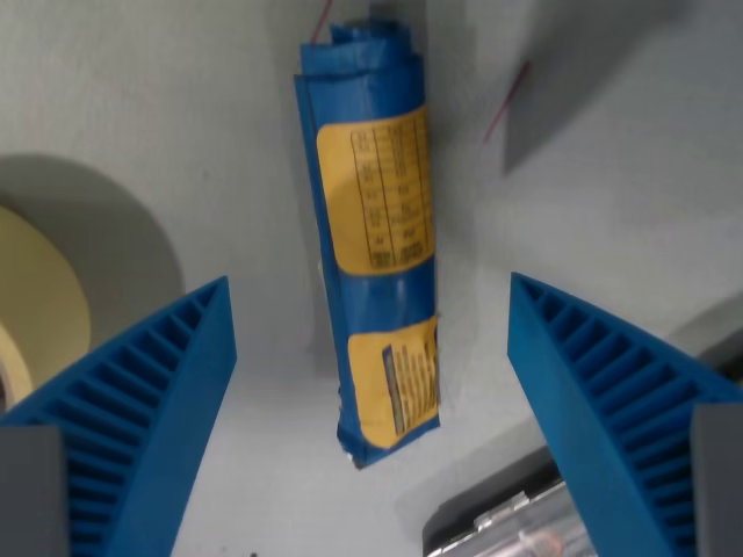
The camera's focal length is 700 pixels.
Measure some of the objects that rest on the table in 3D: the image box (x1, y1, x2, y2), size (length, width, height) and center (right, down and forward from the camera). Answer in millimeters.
1. blue cylindrical package: [295, 21, 439, 468]; [148, 38, 31]; [2, -7, 237] mm

